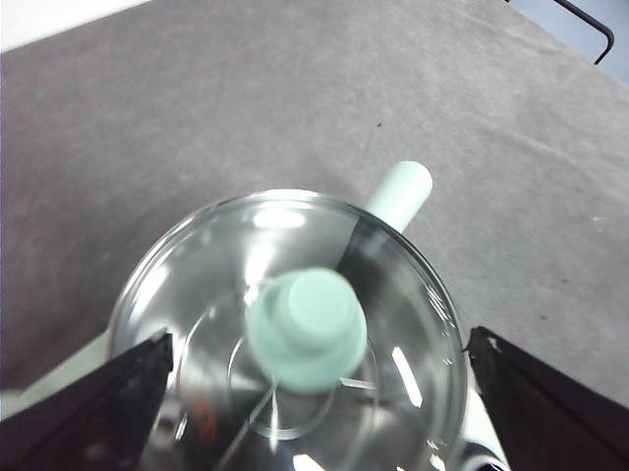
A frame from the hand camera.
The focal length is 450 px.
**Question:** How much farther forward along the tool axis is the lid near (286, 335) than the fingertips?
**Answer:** 3.8 centimeters

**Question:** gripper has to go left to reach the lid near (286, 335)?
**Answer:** Yes

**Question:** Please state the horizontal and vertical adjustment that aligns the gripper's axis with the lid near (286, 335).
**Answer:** Left by 1.4 centimeters / down by 2.2 centimeters

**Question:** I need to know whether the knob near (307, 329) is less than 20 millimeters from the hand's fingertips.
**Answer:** No

